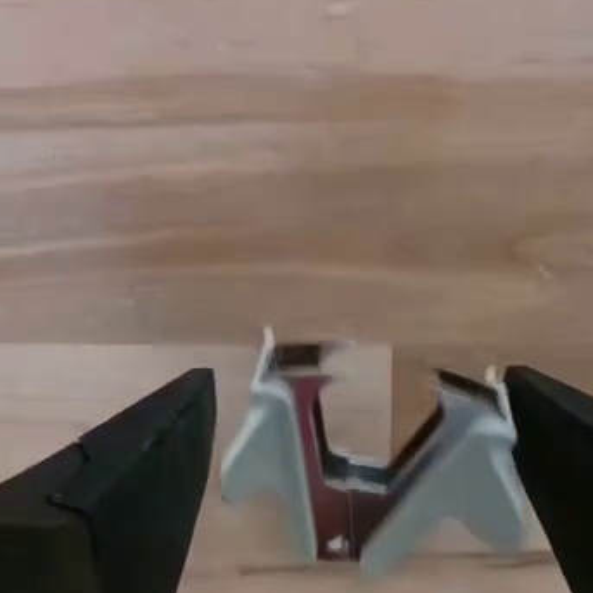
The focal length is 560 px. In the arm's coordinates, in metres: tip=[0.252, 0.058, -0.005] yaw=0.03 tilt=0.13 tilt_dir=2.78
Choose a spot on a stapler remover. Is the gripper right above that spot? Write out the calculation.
Stapler remover: at (351, 464)
Where the gripper would land: (368, 359)
Error right in the picture ~ -0.003 m
Error up in the picture ~ -0.022 m
Picture right, in the arm's axes = (cos(yaw), sin(yaw)) = (cos(0.03), sin(0.03)) = (1.000, 0.030)
Picture up, in the arm's axes = (-sin(yaw), cos(yaw)) = (-0.030, 1.000)
Move = error right * picture right + error up * picture up = -0.003 * (1.000, 0.030) + (-0.022) * (-0.030, 1.000) = (-0.002, -0.022) m
Goal = tip + move = (0.252, 0.058) + (-0.002, -0.022) = (0.250, 0.036) m
Distance to move = sqrt((-0.002)**2 + (-0.022)**2) = 0.022 m
Lined up (within 0.02 m)? 0.022 >= 0.02, so no
